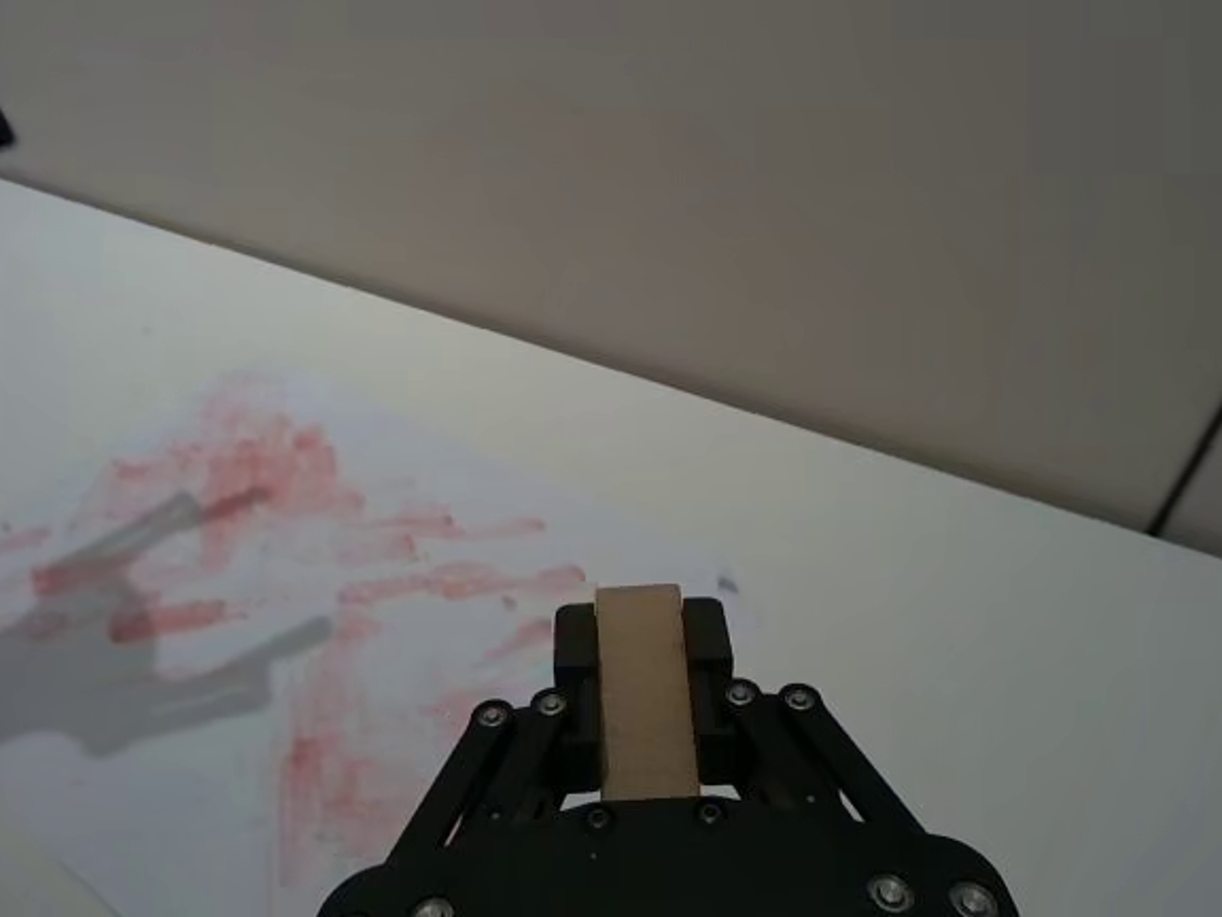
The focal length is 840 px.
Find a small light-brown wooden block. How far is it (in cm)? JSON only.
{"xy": [639, 693], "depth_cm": 14.9}
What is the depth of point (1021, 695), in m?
0.297
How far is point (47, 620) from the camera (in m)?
0.315
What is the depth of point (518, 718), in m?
0.141
